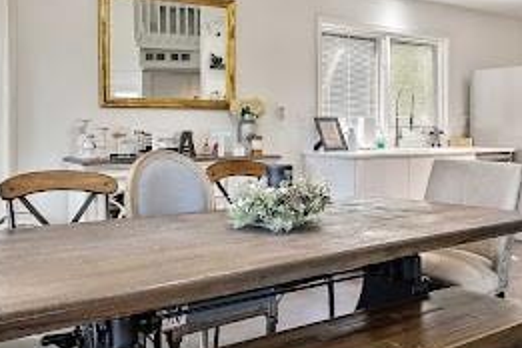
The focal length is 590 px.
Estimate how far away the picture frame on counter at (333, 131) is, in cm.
544.1
